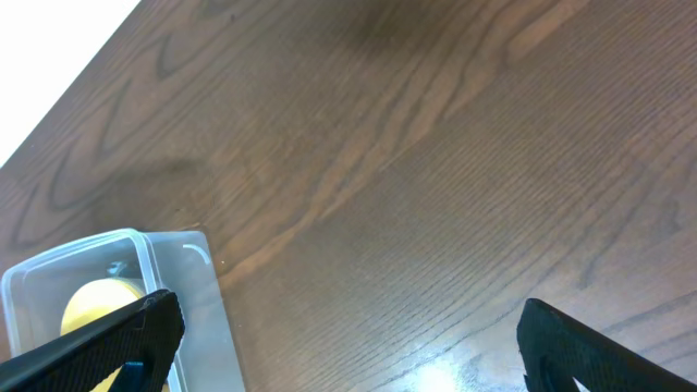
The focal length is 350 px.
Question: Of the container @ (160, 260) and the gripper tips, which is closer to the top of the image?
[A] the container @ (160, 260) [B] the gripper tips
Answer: A

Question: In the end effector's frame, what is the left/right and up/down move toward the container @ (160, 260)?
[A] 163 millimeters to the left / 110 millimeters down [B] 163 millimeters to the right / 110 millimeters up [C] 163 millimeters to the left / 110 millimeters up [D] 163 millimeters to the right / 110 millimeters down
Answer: A

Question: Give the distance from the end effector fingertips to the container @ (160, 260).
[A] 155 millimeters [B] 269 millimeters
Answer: B

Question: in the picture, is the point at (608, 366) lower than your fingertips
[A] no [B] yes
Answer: B

